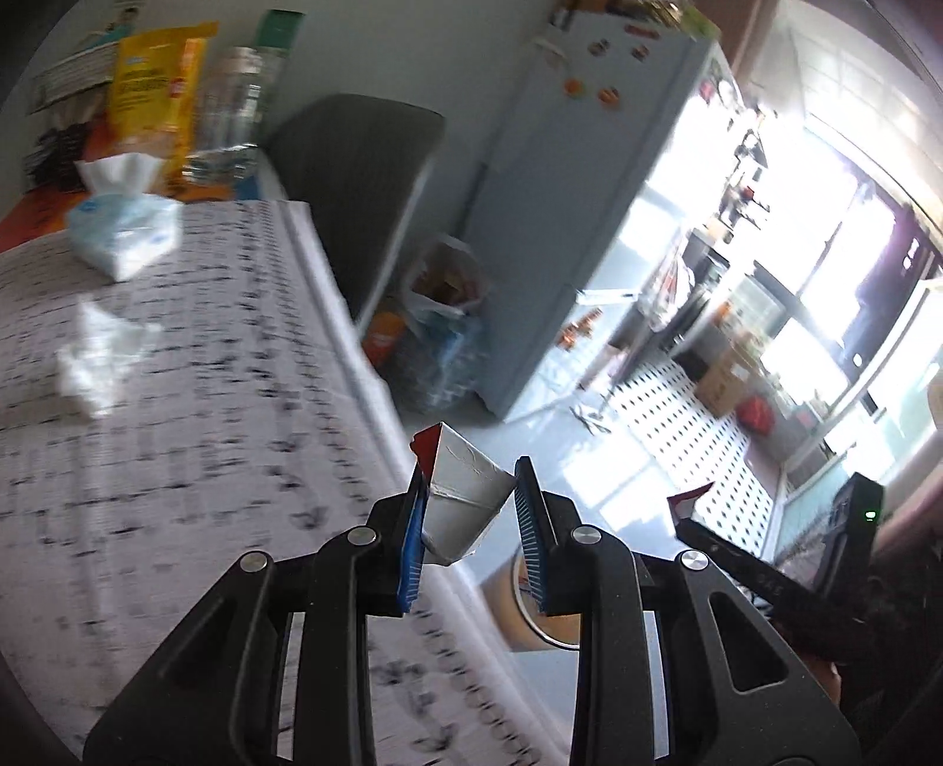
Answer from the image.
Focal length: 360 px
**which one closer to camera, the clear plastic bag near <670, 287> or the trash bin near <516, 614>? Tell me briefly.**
The trash bin, it seems.

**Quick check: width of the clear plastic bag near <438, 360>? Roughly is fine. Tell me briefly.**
Probably around 12 in.

